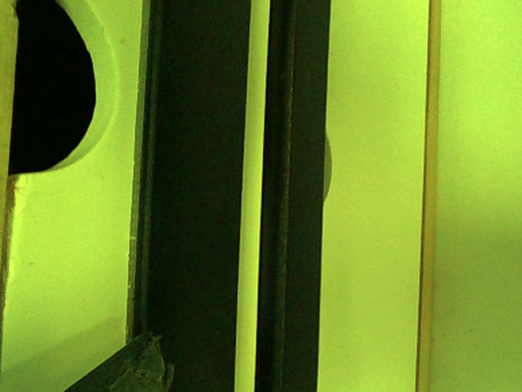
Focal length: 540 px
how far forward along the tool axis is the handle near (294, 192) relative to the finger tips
0.015 m.
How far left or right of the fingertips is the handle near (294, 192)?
0.015 m to the left.
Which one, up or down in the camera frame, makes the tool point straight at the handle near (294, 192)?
Up.
